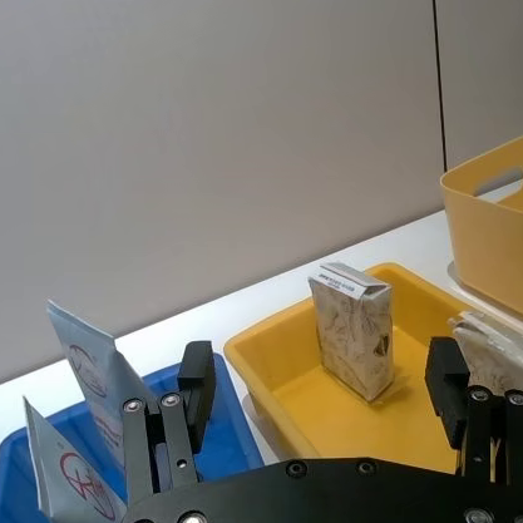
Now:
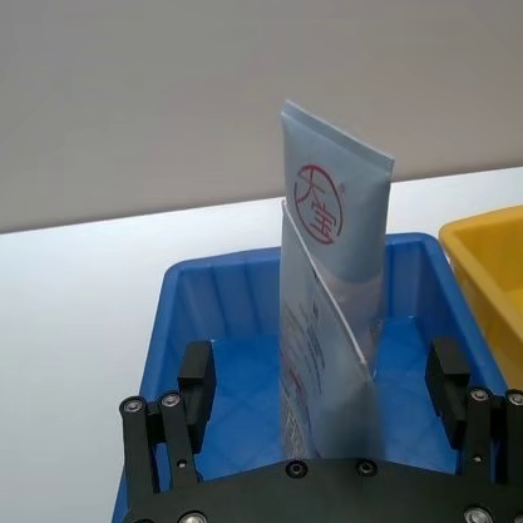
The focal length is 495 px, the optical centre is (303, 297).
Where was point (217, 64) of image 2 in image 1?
[20, 251]
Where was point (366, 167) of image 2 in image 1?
[101, 343]
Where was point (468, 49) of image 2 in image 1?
[232, 189]
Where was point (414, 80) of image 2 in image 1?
[197, 221]
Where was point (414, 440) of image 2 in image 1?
out of view
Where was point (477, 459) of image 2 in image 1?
on the gripper
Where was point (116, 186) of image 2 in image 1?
out of view
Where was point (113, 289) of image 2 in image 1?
out of view
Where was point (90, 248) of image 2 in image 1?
out of view
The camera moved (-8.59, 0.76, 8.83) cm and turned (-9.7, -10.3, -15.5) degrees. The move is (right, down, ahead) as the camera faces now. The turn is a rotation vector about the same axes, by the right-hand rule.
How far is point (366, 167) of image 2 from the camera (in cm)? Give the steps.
Match in image 1: (101, 343)
Lens distortion: small
Corrected for the turn = (101, 343) rotated by (9.7, 10.3, 15.5) degrees = (203, 218)
Shift in x = 203 - 366 = -163 px
Pixels from centre = 203 - 303 = -100 px
Depth = (focal length * move right - pixels from centre * move ahead) / shift = (495 * (-8.59) - (-100) * 8.83) / (-163) = (-4252.05 - (-883)) / (-163) = -3369.05 / (-163) = 20.7 cm
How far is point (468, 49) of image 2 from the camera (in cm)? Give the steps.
Match in image 1: (232, 189)
Lens distortion: small
Corrected for the turn = (232, 189) rotated by (9.7, 10.3, 15.5) degrees = (364, 95)
Shift in x = 364 - 468 = -104 px
Pixels from centre = 364 - 303 = 61 px
Depth = (focal length * move right - pixels from centre * move ahead) / shift = (495 * (-8.59) - 61 * 8.83) / (-104) = (-4252.05 - 538.63) / (-104) = -4790.68 / (-104) = 46.1 cm
